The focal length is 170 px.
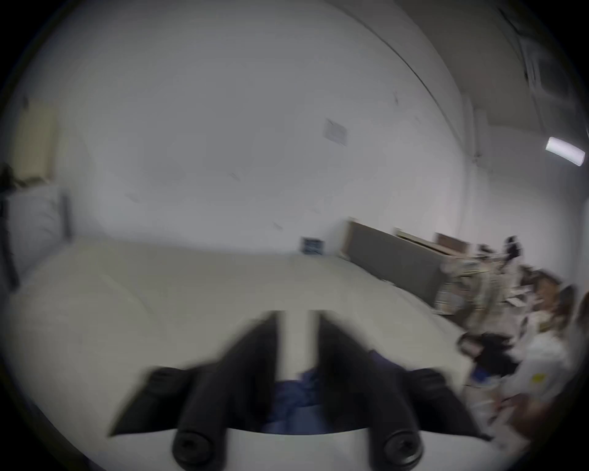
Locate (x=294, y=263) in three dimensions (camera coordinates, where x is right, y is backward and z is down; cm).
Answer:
(-0.3, -112.8, 17.9)

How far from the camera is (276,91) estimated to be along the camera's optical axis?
92.0cm

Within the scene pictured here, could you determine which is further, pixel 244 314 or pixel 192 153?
pixel 192 153

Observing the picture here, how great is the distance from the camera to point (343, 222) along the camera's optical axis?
1457 mm

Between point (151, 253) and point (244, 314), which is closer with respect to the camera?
point (244, 314)

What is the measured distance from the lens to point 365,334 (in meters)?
0.553

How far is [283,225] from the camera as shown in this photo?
1241 millimetres

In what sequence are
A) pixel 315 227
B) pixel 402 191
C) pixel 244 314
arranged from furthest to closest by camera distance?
pixel 402 191, pixel 315 227, pixel 244 314

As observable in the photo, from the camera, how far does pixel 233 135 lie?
3.032ft

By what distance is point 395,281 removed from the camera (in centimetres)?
91.1

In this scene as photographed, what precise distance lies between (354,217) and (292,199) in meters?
0.625

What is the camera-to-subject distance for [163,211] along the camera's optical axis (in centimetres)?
87.8

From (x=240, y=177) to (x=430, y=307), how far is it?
1.334m

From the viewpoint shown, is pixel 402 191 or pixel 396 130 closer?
pixel 396 130

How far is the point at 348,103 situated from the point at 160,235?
1741 mm

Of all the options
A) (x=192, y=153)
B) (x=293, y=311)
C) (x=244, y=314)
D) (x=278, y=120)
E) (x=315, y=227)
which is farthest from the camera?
(x=315, y=227)

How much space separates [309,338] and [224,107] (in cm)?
127.6

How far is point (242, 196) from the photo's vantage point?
1068 millimetres

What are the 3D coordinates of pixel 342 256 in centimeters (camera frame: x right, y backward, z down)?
(39.6, -141.2, 17.2)

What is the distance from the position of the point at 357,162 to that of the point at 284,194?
722 mm

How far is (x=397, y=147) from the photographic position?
1.512m

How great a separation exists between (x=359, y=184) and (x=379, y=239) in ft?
1.927

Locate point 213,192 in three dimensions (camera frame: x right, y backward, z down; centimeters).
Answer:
(-50.4, -98.3, -26.8)
